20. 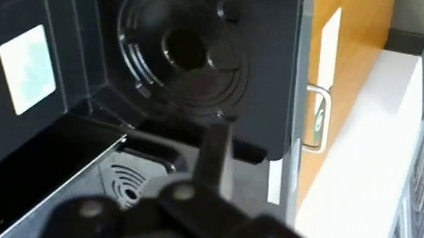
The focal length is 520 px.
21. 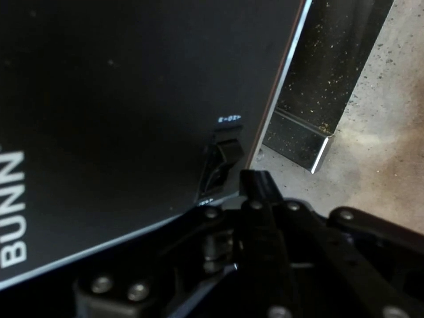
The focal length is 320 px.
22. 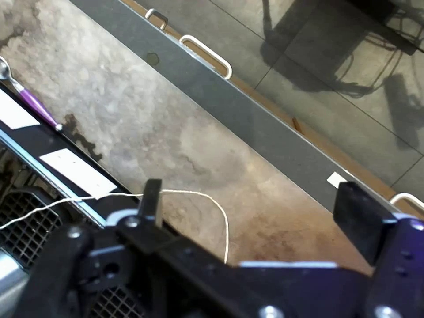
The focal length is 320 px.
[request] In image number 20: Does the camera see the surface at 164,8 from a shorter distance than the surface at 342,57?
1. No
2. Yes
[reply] 2
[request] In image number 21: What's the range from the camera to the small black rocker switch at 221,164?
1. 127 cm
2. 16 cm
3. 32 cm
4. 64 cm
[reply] 2
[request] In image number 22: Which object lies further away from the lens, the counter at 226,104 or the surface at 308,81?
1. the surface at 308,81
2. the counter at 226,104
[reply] 1
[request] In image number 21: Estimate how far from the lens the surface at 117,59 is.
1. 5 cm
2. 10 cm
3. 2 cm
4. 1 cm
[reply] 2
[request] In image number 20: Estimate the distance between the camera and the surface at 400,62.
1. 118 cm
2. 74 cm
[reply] 1
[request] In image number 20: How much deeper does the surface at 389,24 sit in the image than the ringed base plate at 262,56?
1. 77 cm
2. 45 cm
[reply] 1
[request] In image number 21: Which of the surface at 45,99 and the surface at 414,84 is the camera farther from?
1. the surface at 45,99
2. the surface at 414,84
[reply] 2
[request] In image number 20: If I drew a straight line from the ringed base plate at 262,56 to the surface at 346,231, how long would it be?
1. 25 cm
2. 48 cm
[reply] 2
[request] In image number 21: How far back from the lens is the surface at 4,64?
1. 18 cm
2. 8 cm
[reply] 2
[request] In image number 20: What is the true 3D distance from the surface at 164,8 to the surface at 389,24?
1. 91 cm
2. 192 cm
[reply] 1
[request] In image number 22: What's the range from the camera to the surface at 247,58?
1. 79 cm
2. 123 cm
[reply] 2
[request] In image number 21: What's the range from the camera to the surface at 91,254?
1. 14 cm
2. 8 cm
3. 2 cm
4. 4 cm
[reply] 1
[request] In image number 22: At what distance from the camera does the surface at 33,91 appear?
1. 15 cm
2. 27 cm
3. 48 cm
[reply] 3
